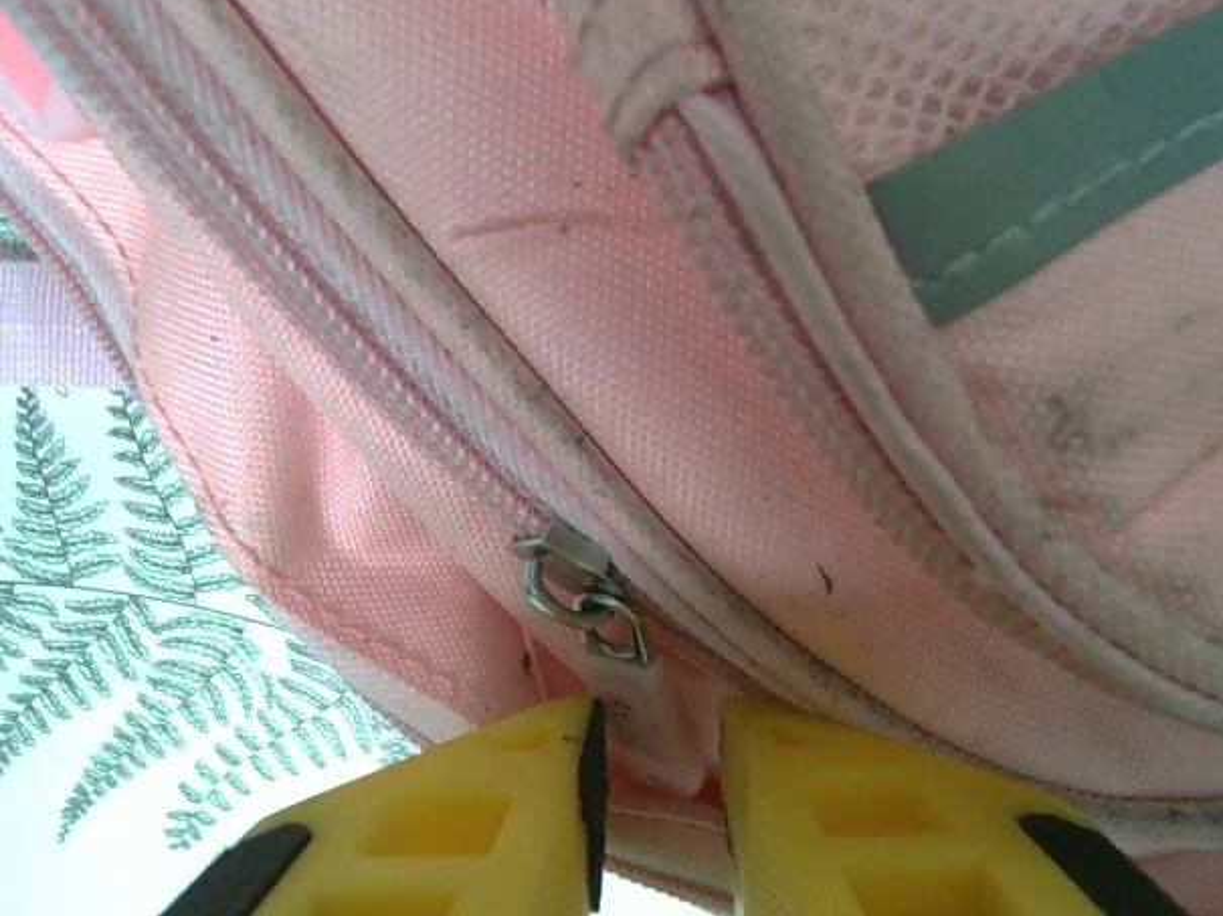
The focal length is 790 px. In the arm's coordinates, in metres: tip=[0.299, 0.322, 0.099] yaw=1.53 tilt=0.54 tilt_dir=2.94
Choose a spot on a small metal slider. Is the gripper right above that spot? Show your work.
Small metal slider: at (583, 597)
Where the gripper would land: (662, 732)
Error right in the image ≈ -0.010 m
Error up in the image ≈ 0.018 m
Image right, in the arm's axes = (cos(yaw), sin(yaw)) = (cos(1.53), sin(1.53)) = (0.041, 0.999)
Image up, in the arm's axes = (-sin(yaw), cos(yaw)) = (-0.999, 0.041)
Move = error right · image right + error up · image up = -0.010 · (0.041, 0.999) + 0.018 · (-0.999, 0.041) = (-0.018, -0.009) m
New position = tip + move = (0.299, 0.322) + (-0.018, -0.009) = (0.281, 0.313) m
Length of the move = √((-0.018)² + (-0.009)²) = 0.02012 m
Lined up (within 0.02 m)? 0.02012 ≥ 0.02, so no
